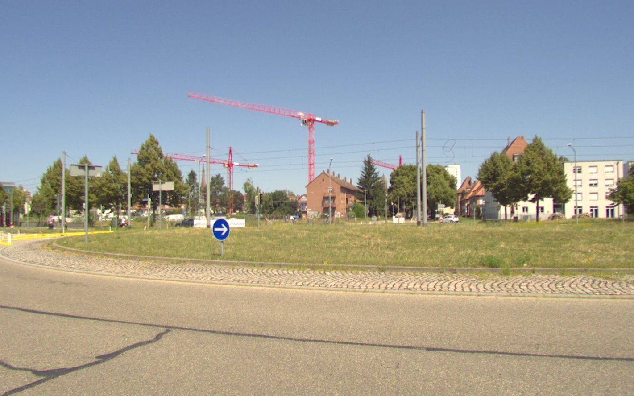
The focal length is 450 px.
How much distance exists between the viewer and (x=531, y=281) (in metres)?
8.60

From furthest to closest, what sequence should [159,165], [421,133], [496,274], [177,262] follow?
[159,165], [421,133], [177,262], [496,274]

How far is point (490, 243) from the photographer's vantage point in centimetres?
1512

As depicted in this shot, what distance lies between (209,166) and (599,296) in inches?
1323

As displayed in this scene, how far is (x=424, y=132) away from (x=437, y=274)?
83.7 ft

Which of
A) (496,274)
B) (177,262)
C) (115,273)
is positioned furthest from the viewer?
(177,262)

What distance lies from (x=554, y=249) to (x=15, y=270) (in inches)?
603

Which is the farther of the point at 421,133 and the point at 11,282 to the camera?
the point at 421,133

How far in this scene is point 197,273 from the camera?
9887mm

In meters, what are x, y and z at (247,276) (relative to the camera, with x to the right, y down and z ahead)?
(-1.49, 1.63, 9.38)

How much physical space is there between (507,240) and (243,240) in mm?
10167

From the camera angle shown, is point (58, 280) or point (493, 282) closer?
point (493, 282)

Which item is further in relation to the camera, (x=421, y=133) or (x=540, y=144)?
(x=540, y=144)

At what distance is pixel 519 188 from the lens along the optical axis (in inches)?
2594

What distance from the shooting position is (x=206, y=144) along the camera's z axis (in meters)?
37.7

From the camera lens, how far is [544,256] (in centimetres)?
1155

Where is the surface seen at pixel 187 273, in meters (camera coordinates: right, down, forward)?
(-2.98, 1.68, 10.00)

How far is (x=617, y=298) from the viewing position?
7.25 meters

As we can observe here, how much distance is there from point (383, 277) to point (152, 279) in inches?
193

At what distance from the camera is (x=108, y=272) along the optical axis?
34.5 ft

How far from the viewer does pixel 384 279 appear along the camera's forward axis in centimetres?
884

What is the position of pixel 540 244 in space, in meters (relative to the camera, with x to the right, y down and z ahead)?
(7.33, 1.50, 15.21)

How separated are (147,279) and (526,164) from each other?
210ft
